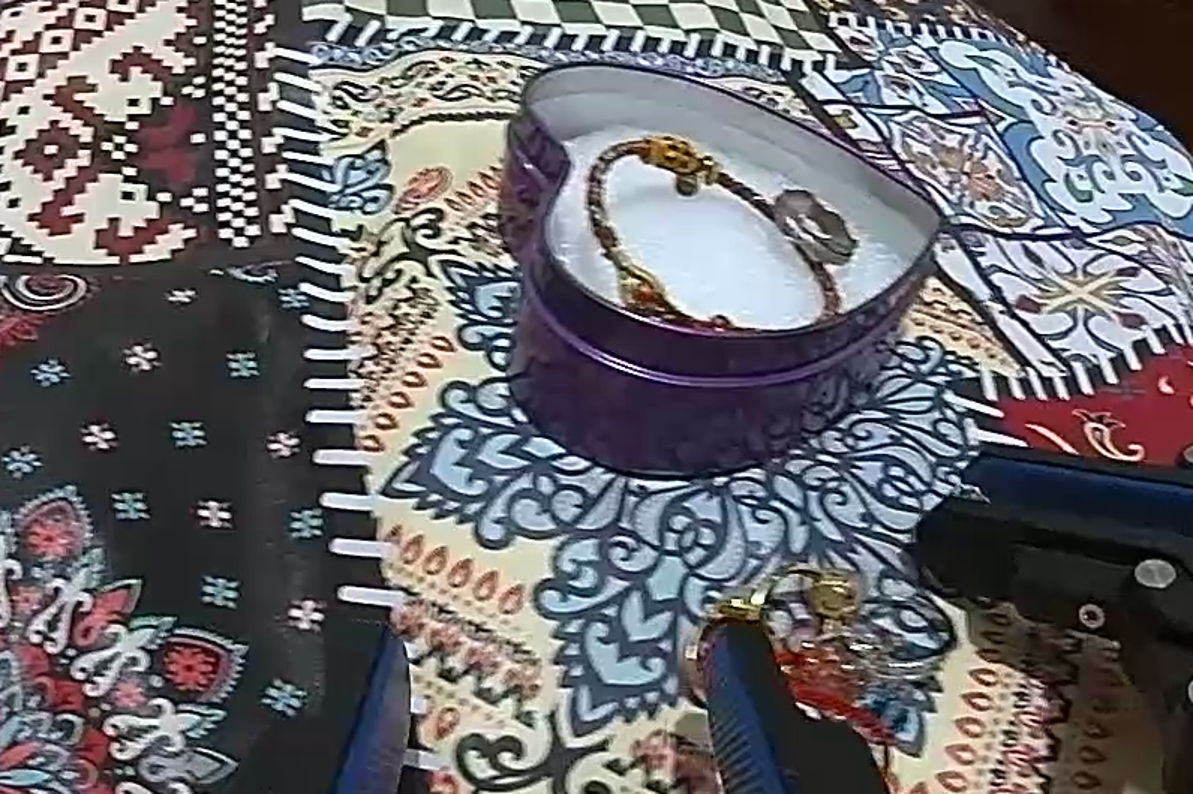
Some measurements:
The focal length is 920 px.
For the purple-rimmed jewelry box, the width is 9 centimeters.
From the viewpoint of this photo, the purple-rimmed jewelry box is 16 centimeters away.
